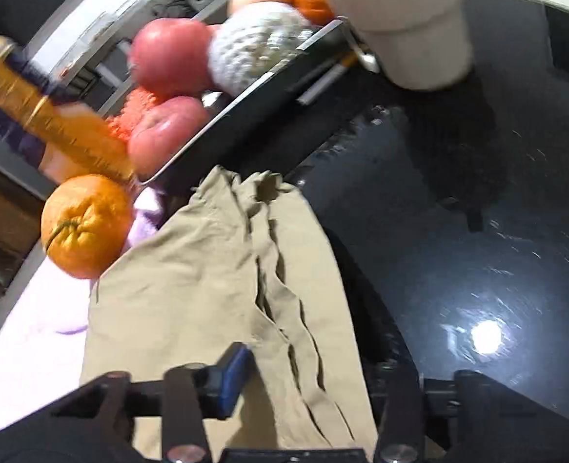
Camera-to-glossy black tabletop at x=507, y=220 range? The glossy black tabletop at x=507, y=220 sits about 16.2 cm away.
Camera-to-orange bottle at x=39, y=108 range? The camera is 28.0 cm from the orange bottle at x=39, y=108.
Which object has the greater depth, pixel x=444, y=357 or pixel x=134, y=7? That's pixel x=134, y=7.
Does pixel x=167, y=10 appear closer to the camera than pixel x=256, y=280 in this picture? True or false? False.
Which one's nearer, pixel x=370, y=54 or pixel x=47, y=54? Pixel x=370, y=54 is closer to the camera.
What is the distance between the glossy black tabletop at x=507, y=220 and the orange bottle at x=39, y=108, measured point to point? About 38.9 cm, straight-line.
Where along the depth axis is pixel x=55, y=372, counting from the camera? Approximately 33.4 cm.
